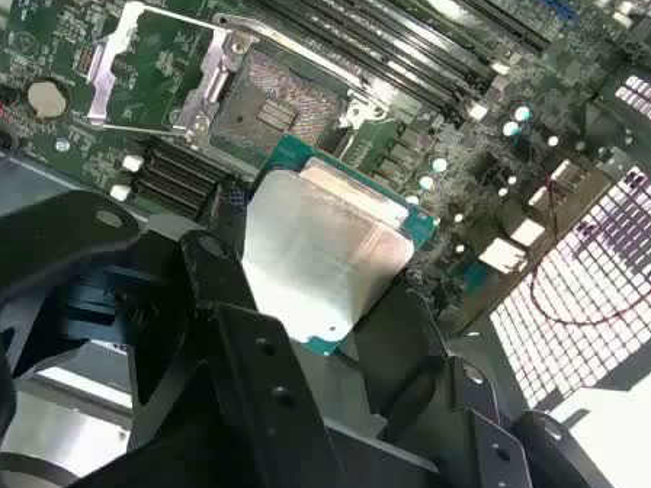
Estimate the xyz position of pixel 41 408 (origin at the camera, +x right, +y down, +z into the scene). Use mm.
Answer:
(-198, 115, 380)

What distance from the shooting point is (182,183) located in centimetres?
33.4

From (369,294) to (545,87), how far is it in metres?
0.220

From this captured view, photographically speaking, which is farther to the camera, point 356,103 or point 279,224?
point 356,103

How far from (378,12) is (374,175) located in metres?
0.086

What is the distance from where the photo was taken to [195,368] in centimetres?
8.6

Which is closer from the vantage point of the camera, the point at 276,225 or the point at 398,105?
the point at 276,225

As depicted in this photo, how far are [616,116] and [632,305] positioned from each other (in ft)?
0.336

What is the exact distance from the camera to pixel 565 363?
283 mm

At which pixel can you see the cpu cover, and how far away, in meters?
[150,67], 0.301 meters

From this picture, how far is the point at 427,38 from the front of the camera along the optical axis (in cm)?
30.0

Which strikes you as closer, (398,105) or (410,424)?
(410,424)

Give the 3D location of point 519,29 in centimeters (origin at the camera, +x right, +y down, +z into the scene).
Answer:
(9.4, -10.4, 29.7)

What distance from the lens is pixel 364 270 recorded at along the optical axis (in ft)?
0.486

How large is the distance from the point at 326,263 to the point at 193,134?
19.6 cm

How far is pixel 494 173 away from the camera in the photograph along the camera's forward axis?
337 millimetres

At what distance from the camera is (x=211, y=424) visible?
2.93 inches

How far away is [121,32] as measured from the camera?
0.813ft
